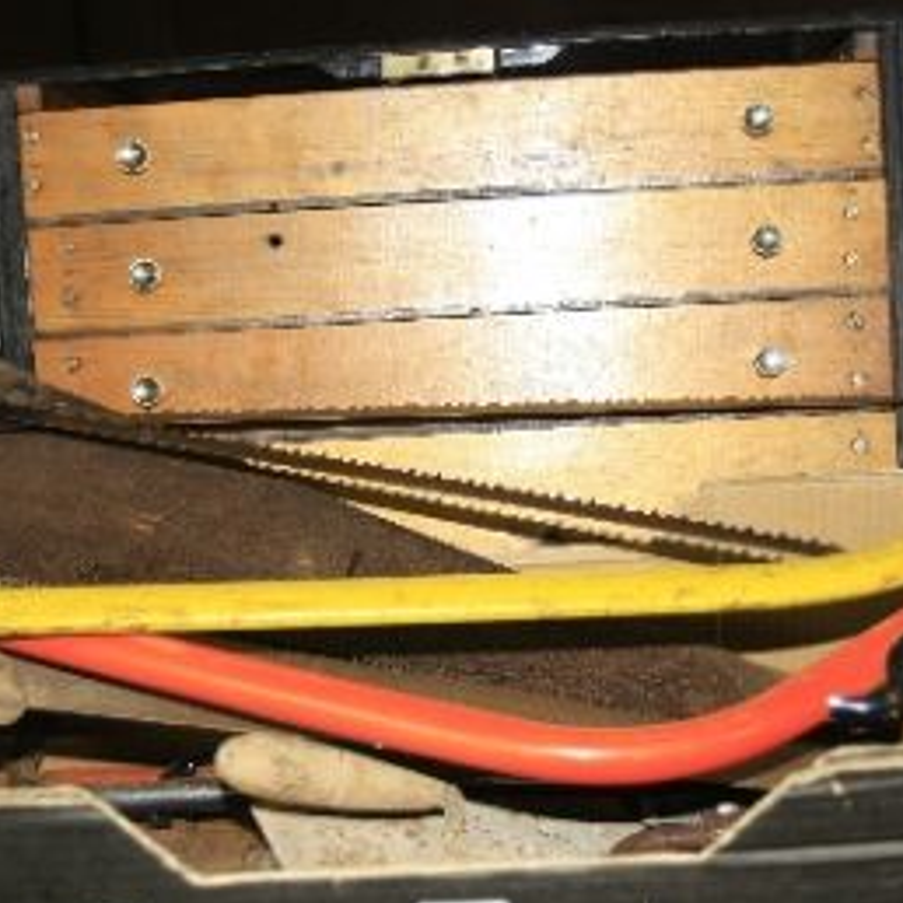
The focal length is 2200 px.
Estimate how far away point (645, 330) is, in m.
1.19
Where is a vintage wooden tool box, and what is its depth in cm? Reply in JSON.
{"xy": [484, 239], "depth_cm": 118.8}
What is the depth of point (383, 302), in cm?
119.4
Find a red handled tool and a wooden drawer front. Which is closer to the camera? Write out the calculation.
Red handled tool: pixel (425, 719), depth ≈ 89.3 cm
Wooden drawer front: pixel (456, 141), depth ≈ 118.2 cm
Depths: 89.3 < 118.2
Closer to the camera: red handled tool
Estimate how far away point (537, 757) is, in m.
0.88
